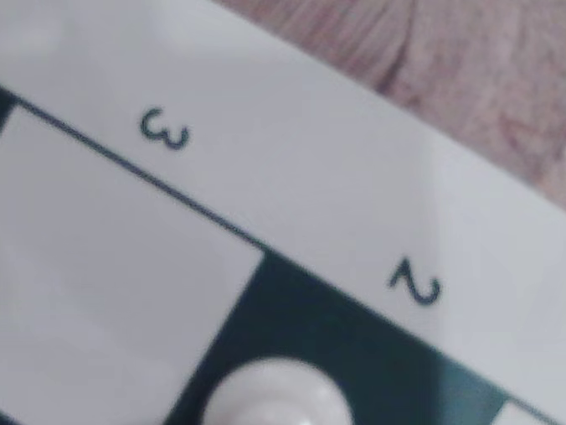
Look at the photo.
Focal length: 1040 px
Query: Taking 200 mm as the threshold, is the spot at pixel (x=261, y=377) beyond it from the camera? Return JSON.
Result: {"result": false}
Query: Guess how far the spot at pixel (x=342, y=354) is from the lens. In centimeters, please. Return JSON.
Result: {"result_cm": 13.1}
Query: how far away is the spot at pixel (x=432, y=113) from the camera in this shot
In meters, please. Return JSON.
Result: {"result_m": 0.131}
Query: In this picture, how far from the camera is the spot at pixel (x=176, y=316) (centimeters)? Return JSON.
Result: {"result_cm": 13.1}
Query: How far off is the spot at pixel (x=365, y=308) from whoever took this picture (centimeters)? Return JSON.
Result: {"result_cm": 13.1}
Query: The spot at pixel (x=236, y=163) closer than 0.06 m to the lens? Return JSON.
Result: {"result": false}
